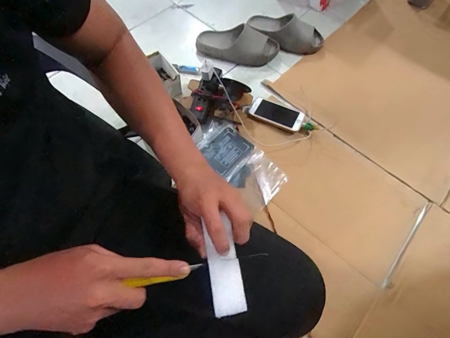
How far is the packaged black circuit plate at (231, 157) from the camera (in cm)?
74.1
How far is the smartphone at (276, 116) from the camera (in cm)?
80.9
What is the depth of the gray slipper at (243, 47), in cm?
89.9
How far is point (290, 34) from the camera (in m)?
0.898
